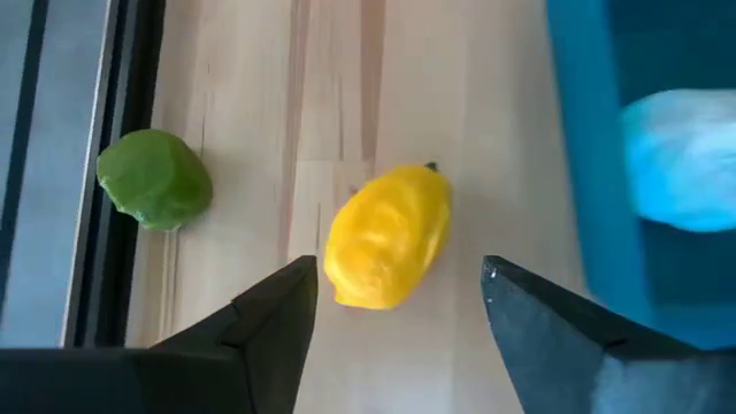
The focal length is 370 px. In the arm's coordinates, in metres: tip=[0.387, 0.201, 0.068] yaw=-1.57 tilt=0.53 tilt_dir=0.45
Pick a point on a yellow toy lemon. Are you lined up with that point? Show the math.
Yellow toy lemon: at (389, 230)
Spot straight below the gripper: (420, 270)
Offset right in the picture ≈ -0.011 m
Offset up in the picture ≈ 0.016 m
Picture right, in the arm's axes = (cos(yaw), sin(yaw)) = (cos(-1.57), sin(-1.57)) = (0.001, -1.000)
Picture up, in the arm's axes = (-sin(yaw), cos(yaw)) = (1.000, 0.001)
Move = offset right × picture right + offset up × picture up = -0.011 × (0.001, -1.000) + 0.016 × (1.000, 0.001) = (0.016, 0.011) m
Target = tip + move = (0.387, 0.201) + (0.016, 0.011) = (0.403, 0.212) m
Length of the move = √(0.016² + 0.011²) = 0.019 m
Lined up (within 0.02 m)? 0.019 < 0.02, so yes
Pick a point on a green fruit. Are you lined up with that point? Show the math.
Green fruit: at (152, 173)
Spot straight below the gripper: (420, 270)
Offset right in the picture ≈ -0.125 m
Offset up in the picture ≈ 0.045 m
Picture right, in the arm's axes = (cos(yaw), sin(yaw)) = (cos(-1.57), sin(-1.57)) = (0.001, -1.000)
Picture up, in the arm's axes = (-sin(yaw), cos(yaw)) = (1.000, 0.001)
Move = offset right × picture right + offset up × picture up = -0.125 × (0.001, -1.000) + 0.045 × (1.000, 0.001) = (0.045, 0.125) m
Target = tip + move = (0.387, 0.201) + (0.045, 0.125) = (0.432, 0.326) m
Length of the move = √(0.045² + 0.125²) = 0.133 m
Lined up (within 0.02 m)? 0.133 ≥ 0.02, so no
